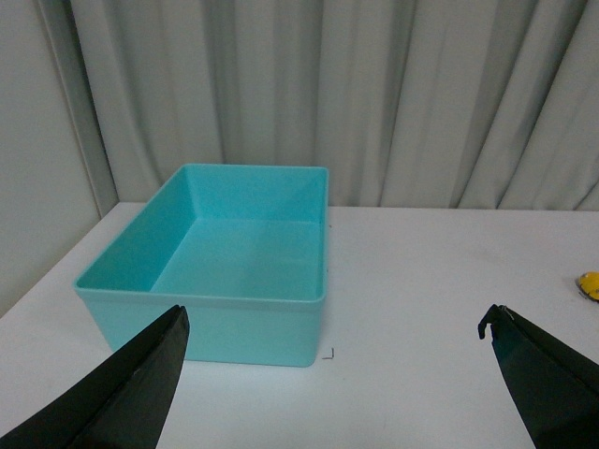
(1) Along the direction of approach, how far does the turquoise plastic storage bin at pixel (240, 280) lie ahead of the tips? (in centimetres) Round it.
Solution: 33 cm
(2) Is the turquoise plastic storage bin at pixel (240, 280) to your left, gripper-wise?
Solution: yes
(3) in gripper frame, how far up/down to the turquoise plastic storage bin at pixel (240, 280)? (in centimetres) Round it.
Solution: 24 cm down
